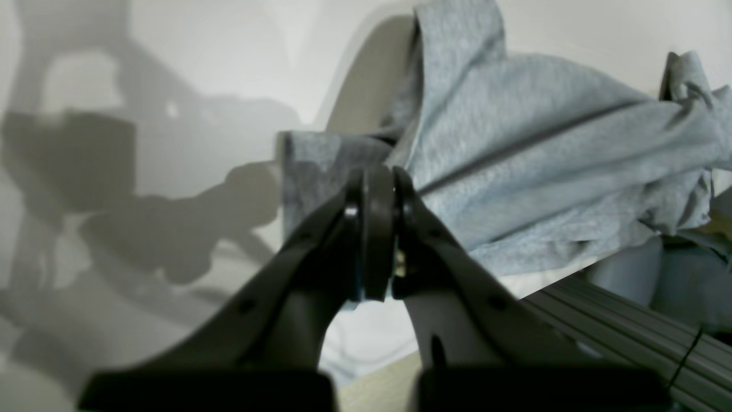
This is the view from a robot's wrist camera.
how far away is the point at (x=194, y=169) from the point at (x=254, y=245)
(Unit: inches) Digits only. 2.1
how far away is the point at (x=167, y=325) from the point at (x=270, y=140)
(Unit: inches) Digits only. 4.8
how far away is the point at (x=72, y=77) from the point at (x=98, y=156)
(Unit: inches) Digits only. 1.3
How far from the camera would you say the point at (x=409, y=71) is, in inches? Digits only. 7.2
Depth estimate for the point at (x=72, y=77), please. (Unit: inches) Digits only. 5.0
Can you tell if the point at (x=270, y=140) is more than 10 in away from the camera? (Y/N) N.
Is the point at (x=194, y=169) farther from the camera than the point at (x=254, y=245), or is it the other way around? point at (x=254, y=245)
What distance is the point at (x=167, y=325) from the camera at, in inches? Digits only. 6.9
